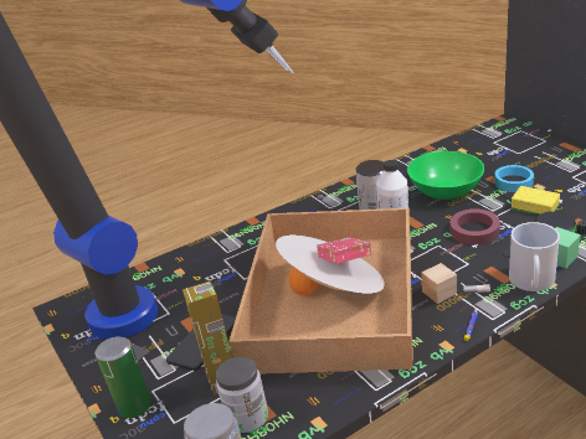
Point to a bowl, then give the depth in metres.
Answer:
(446, 174), 1.657 metres

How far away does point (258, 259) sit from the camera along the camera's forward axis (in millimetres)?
1360

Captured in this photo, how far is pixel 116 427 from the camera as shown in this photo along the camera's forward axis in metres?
1.129

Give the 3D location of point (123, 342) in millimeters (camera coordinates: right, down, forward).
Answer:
(-257, 190, 1094)

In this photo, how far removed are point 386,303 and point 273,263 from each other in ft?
0.913

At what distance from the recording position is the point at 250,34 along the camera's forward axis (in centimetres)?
140.1

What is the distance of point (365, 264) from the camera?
1.387 metres

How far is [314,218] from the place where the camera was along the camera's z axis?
1.469m

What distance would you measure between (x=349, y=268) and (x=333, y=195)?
1.091ft

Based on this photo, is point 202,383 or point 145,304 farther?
point 145,304

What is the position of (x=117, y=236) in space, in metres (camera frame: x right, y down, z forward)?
(-0.299, 0.030, 1.238)

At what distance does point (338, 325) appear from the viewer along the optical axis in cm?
125.4

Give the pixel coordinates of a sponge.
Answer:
[534,201]

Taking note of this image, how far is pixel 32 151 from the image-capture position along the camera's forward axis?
111.8 centimetres

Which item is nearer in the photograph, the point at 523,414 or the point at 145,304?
the point at 145,304

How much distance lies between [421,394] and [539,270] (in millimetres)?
1089

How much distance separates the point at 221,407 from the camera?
0.971m

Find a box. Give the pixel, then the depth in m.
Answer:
(344,249), 1.301 m

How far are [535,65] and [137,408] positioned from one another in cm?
132.0
